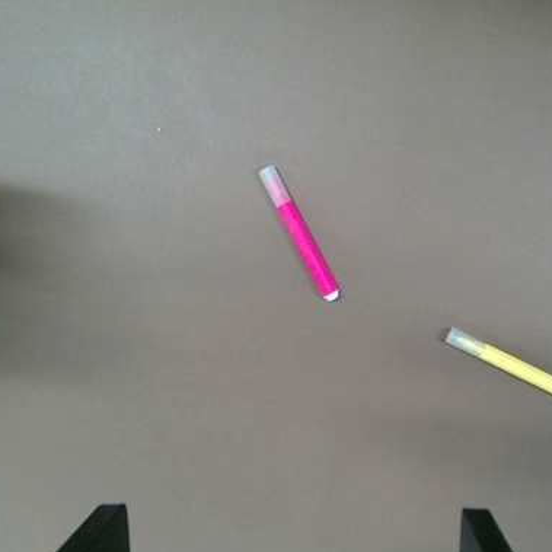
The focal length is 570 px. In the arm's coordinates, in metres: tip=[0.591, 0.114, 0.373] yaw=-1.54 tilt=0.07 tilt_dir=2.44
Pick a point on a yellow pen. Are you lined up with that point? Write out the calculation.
Yellow pen: at (459, 340)
Where the gripper would land: (341, 313)
Gap right in the image ~ 0.110 m
Gap up in the image ~ -0.025 m
Image right, in the arm's axes = (cos(yaw), sin(yaw)) = (cos(-1.54), sin(-1.54)) = (0.031, -1.000)
Image up, in the arm's axes = (-sin(yaw), cos(yaw)) = (1.000, 0.031)
Move = gap right * image right + gap up * image up = 0.110 * (0.031, -1.000) + (-0.025) * (1.000, 0.031) = (-0.022, -0.111) m
Goal = tip + move = (0.591, 0.114) + (-0.022, -0.111) = (0.569, 0.003) m
Distance to move = sqrt((-0.022)**2 + (-0.111)**2) = 0.113 m
Lined up (within 0.02 m)? 0.113 >= 0.02, so no
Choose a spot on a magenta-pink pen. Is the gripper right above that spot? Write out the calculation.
Magenta-pink pen: at (297, 227)
Where the gripper would land: (341, 313)
Gap right in the image ~ -0.038 m
Gap up in the image ~ 0.081 m
Image right, in the arm's axes = (cos(yaw), sin(yaw)) = (cos(-1.54), sin(-1.54)) = (0.031, -1.000)
Image up, in the arm's axes = (-sin(yaw), cos(yaw)) = (1.000, 0.031)
Move = gap right * image right + gap up * image up = -0.038 * (0.031, -1.000) + 0.081 * (1.000, 0.031) = (0.080, 0.041) m
Goal = tip + move = (0.591, 0.114) + (0.080, 0.041) = (0.671, 0.155) m
Distance to move = sqrt(0.080**2 + 0.041**2) = 0.090 m
Lined up (within 0.02 m)? 0.090 >= 0.02, so no
